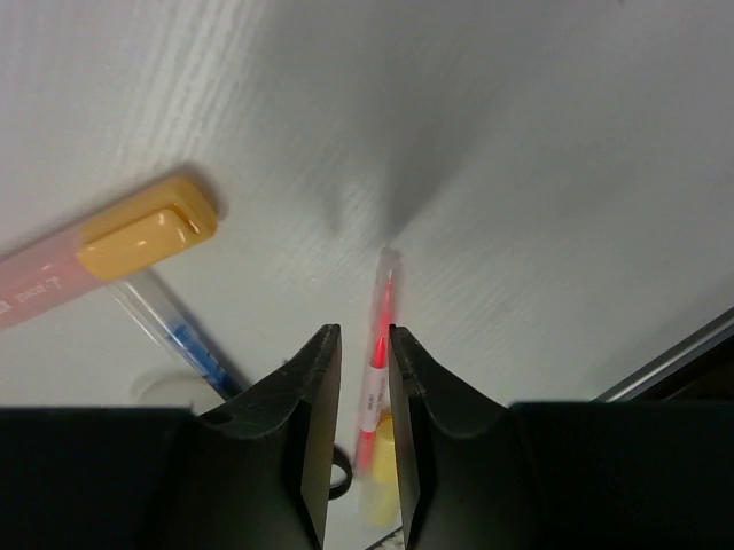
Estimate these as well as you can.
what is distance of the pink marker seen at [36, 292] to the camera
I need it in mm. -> 166 millimeters.
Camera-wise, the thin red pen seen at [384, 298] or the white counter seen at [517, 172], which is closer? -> It looks like the white counter is nearer.
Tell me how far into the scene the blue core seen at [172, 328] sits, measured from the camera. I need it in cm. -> I'd say 19.0 centimeters.
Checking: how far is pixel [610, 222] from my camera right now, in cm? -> 16.9 centimeters or so.
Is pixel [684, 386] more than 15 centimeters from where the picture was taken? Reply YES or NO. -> YES
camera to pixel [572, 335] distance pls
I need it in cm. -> Looks like 20.4 centimeters.
